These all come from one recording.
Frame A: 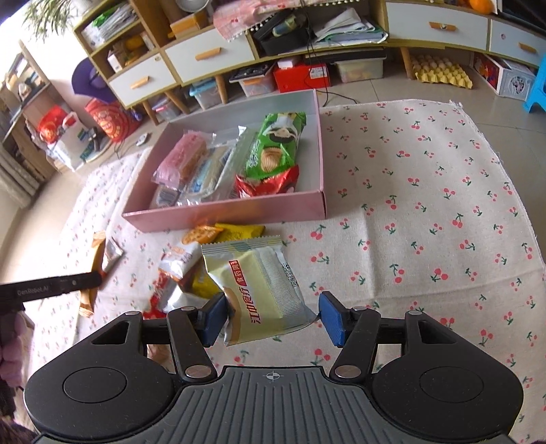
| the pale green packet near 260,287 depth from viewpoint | 13.1 cm |
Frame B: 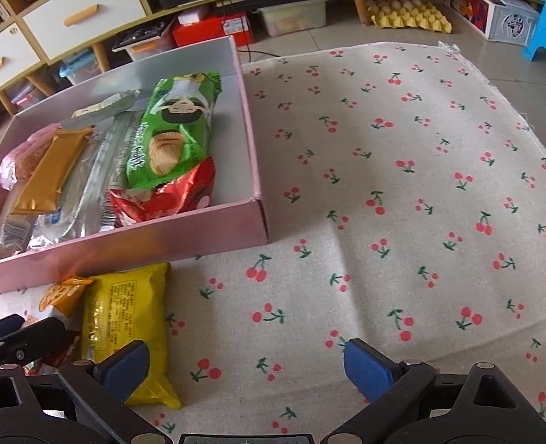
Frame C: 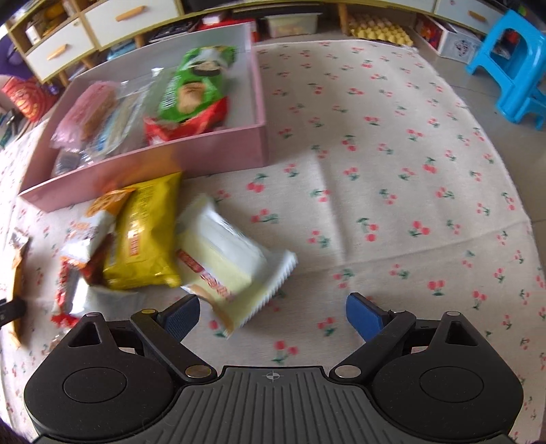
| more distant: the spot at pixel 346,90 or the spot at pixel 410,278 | the spot at pixel 346,90 |
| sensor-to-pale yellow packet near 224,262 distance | 15.1 cm |
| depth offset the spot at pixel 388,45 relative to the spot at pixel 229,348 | 10.7 cm |
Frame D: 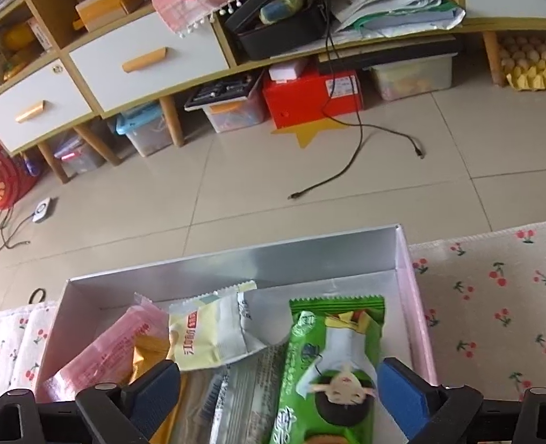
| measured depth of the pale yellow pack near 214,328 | 21.8 cm |
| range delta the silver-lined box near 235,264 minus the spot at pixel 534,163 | -43.4 cm |
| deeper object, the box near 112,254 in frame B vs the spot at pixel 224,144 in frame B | the spot at pixel 224,144 in frame B |
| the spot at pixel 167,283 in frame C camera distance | 16.4 cm |
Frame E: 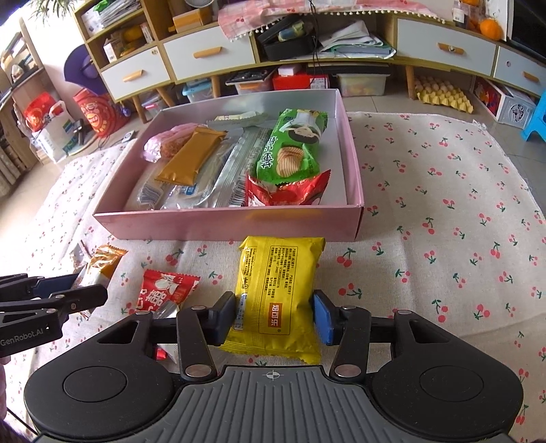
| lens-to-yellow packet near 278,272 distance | 13.9 cm |
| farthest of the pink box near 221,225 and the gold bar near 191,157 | the gold bar |
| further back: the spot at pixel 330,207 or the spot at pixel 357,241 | the spot at pixel 357,241 |
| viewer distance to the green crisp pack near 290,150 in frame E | 21.9 cm |
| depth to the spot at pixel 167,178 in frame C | 17.8 cm |
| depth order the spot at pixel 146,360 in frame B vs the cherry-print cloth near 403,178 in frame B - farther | the cherry-print cloth near 403,178 in frame B |
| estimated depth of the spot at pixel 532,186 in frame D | 66.6 cm |
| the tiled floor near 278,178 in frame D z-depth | 87.7 cm |
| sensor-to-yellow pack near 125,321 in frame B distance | 16.0 cm |
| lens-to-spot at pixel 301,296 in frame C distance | 15.7 cm |
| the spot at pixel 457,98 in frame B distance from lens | 24.5 cm |
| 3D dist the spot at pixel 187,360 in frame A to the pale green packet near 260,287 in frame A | 7.2 cm |
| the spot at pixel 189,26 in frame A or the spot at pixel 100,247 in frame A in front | the spot at pixel 100,247 in frame A |
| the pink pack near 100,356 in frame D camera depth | 23.2 cm |
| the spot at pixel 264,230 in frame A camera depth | 27.0 cm |
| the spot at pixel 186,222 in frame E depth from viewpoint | 20.3 cm |
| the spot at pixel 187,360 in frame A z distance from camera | 6.1 cm |
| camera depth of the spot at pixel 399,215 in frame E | 20.9 cm |
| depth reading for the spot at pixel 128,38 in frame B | 87.5 cm |
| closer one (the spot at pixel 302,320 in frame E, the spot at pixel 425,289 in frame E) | the spot at pixel 302,320 in frame E |
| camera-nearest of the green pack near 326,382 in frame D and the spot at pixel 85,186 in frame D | the green pack near 326,382 in frame D |
